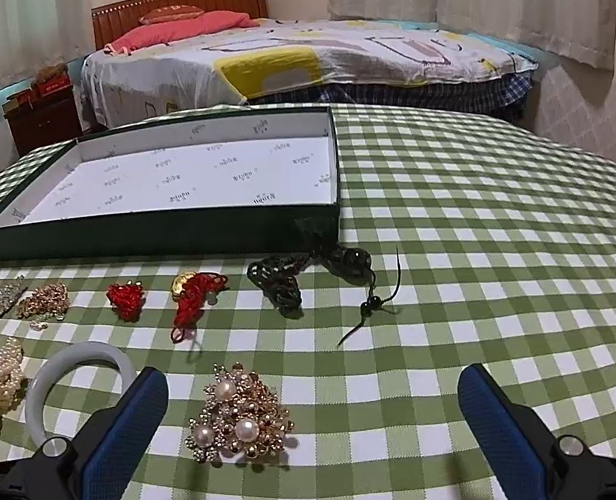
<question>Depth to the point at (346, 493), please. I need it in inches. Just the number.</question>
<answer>4.4</answer>
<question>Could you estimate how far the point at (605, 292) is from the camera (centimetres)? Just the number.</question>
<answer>18.6</answer>
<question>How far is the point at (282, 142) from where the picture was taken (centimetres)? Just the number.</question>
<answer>37.6</answer>
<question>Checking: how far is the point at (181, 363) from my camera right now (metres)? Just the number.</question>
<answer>0.164</answer>
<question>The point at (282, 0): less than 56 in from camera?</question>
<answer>no</answer>
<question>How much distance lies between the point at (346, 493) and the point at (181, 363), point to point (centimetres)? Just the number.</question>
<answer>10.0</answer>
